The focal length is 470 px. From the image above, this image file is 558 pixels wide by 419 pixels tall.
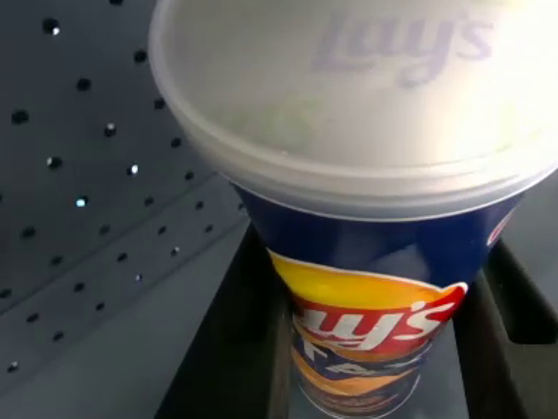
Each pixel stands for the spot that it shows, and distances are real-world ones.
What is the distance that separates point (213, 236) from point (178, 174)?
0.053 meters

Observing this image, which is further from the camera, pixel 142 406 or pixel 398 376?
pixel 142 406

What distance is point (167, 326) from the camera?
0.271 metres

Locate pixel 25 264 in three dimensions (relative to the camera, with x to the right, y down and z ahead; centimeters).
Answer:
(-12.0, 2.7, 23.6)

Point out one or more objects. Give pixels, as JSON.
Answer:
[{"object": "white plastic lid", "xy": [375, 170]}]

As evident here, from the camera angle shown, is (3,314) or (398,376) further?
(3,314)

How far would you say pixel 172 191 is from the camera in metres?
0.269

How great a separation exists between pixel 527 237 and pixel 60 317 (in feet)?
0.881

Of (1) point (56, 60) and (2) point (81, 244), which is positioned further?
(2) point (81, 244)

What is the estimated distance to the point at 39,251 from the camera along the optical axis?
0.238 metres

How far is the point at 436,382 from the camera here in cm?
22.3

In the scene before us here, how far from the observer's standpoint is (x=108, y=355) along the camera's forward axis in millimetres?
266

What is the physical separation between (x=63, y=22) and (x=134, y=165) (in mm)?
75

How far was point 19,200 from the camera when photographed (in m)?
0.220

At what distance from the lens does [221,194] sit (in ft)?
0.961

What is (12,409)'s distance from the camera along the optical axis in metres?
0.256

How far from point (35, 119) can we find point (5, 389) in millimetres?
150

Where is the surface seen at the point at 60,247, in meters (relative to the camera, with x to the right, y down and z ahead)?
(-0.107, 0.019, 0.244)
